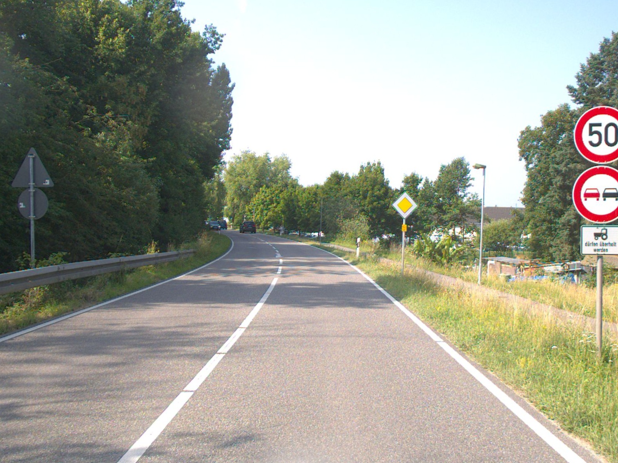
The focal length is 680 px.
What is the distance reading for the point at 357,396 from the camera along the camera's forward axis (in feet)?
21.5

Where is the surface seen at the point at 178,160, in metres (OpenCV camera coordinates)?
(-8.54, -4.45, 44.47)

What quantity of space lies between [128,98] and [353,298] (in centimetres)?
2470

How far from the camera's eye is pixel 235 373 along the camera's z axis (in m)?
7.53

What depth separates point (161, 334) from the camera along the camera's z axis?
10082 millimetres

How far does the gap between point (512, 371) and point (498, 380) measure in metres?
0.18

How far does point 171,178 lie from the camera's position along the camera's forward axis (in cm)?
4490

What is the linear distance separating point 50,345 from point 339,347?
3860 mm

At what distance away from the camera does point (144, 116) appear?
1497 inches

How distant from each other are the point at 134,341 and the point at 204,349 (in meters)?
1.22

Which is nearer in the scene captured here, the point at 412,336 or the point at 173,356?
the point at 173,356

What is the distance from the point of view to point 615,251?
7.23m

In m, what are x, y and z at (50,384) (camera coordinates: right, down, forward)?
(-2.61, 1.47, 6.90)

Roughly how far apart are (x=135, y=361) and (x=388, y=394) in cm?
318

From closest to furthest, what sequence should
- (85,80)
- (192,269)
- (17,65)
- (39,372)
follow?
(39,372) < (17,65) < (192,269) < (85,80)

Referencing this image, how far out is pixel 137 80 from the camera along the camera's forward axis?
1536 inches

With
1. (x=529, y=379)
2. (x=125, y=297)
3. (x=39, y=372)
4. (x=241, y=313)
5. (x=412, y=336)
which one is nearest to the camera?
(x=529, y=379)

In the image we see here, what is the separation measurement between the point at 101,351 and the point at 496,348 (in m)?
5.05

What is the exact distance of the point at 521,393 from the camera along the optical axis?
6.89 m

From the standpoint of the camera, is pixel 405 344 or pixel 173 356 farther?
pixel 405 344

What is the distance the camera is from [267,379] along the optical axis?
7247 mm

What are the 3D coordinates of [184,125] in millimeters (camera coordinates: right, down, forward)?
(-7476, -6051, 40551)

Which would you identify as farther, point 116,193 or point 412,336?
point 116,193
